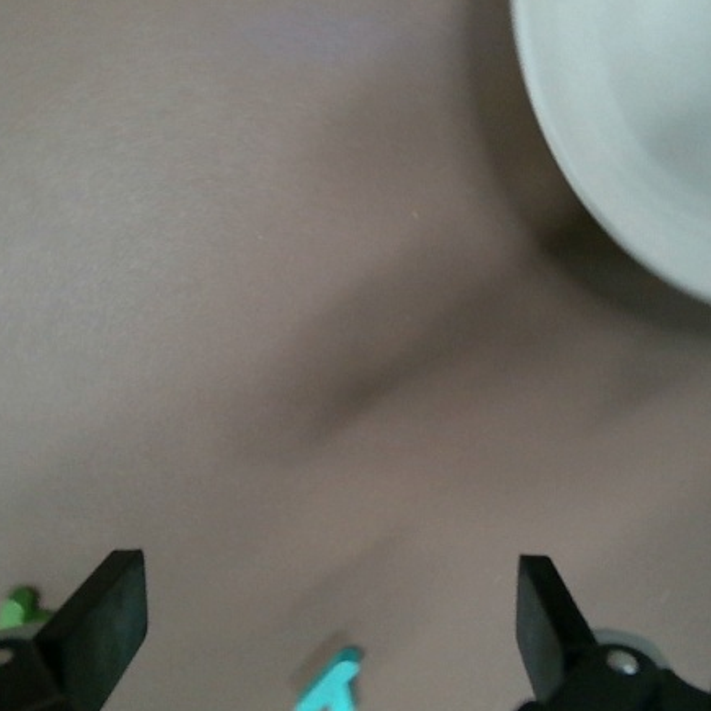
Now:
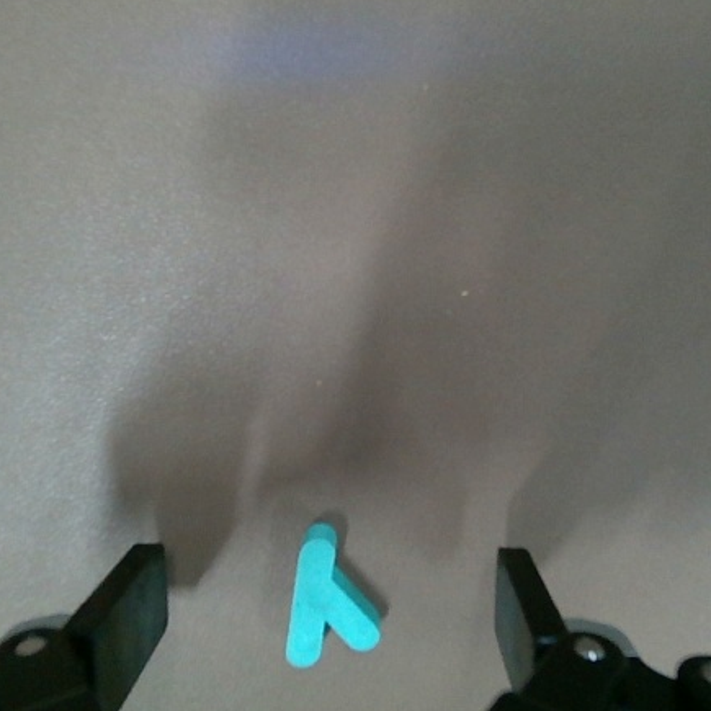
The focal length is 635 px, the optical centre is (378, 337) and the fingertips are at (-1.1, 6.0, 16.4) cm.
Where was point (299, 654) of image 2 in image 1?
out of view
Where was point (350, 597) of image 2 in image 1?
[348, 696]
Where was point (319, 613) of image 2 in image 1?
[325, 696]
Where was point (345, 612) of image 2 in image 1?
[342, 701]
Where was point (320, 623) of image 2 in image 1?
[322, 701]
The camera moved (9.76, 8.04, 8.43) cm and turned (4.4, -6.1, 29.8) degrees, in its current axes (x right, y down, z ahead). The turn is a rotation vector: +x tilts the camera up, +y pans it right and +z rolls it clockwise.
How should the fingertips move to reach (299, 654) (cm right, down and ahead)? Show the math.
In image 1: out of view, so can't triangulate
Depth by eye ≈ 15.4 cm
Right of the camera = (x - centre x) · depth / focal length = (299 - 378) · 15.4 / 635 = -1.9 cm
Down from the camera = (y - centre y) · depth / focal length = (654 - 337) · 15.4 / 635 = 7.7 cm
Offset = (right, down, depth) - fingertips = (-1.9, 7.7, 15.4) - (-1.1, 6.0, 16.4) = (-0.8, 1.7, -1.0) cm
Between the fingers? maybe
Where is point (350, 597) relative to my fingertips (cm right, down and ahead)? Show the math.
In image 1: (348, 696)
Lens distortion: small
Corrected for the turn = (348, 696) rotated by (-4.4, 6.1, -29.8) degrees = (620, 715)
Disparity in x = 620 - 350 = 270 px
Pixels from centre = 620 - 378 = 242 px
Depth = (focal length · move right - pixels from centre · move ahead) / disparity = (635 · 9.76 - 242 · 8.43) / 270 = (6197.6 - 2040.06) / 270 = 4157.54 / 270 = 15.4 cm
Right of the camera = (x - centre x) · depth / focal length = (350 - 378) · 15.4 / 635 = -0.7 cm
Down from the camera = (y - centre y) · depth / focal length = (597 - 337) · 15.4 / 635 = 6.3 cm
Offset = (right, down, depth) - fingertips = (-0.7, 6.3, 15.4) - (-1.1, 6.0, 16.4) = (0.4, 0.3, -1.0) cm
Between the fingers? yes
